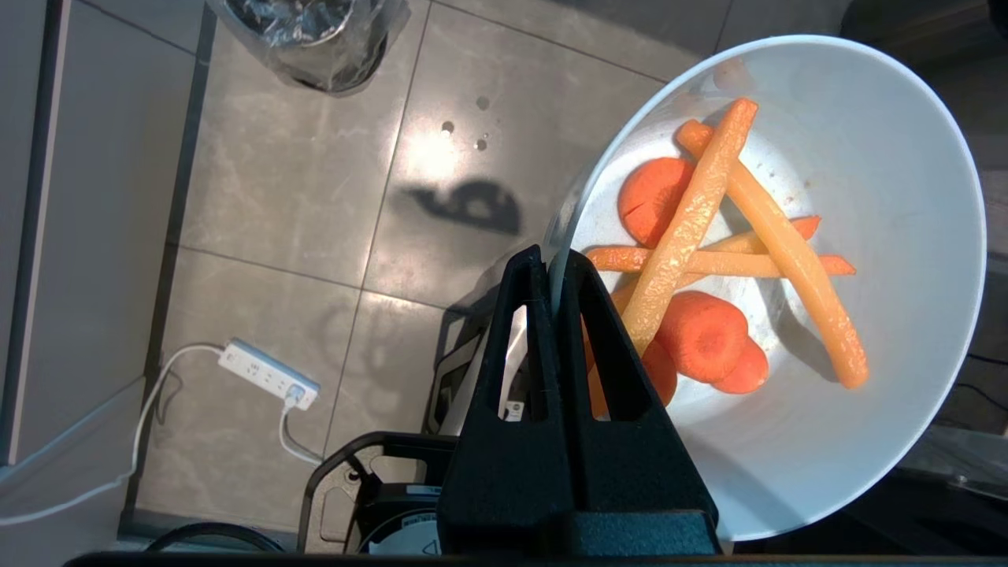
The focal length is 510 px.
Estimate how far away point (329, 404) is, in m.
1.137
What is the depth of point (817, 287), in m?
0.143
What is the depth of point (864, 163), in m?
0.144
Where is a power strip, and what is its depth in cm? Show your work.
Pixel: (242, 359)
Edges: (225, 349), (314, 399)
Size in pixels = √((314 - 225)² + (399 - 349)²) = 102 px
Physical size ≈ 20.7 cm
Distance = focal length × physical size / size in pixels = 510 × 20.7 / 102 = 103.5 cm
